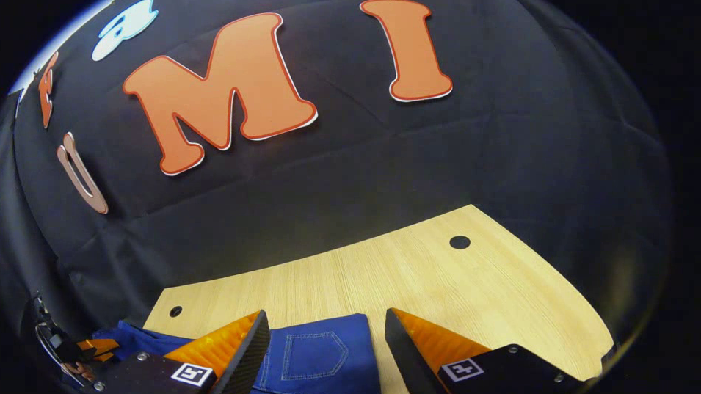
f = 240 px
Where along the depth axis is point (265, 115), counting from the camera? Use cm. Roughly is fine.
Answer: approx. 40 centimeters
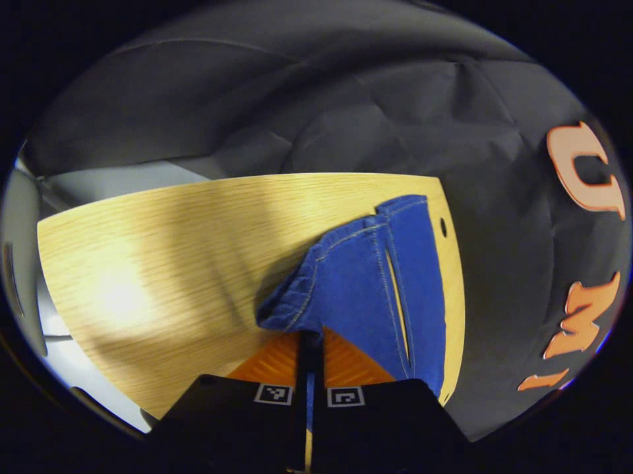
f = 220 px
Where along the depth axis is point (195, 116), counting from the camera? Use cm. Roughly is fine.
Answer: approx. 44 centimeters
